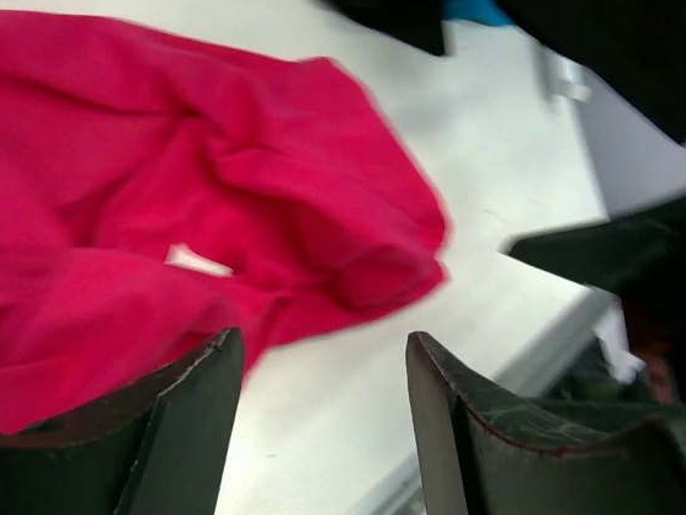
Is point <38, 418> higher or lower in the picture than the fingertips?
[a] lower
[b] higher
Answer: [a]
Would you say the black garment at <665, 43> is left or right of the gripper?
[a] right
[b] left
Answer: [a]
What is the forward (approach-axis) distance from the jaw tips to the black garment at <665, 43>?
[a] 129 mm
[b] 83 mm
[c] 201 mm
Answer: [c]
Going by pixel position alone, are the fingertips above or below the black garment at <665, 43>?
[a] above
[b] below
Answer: [b]
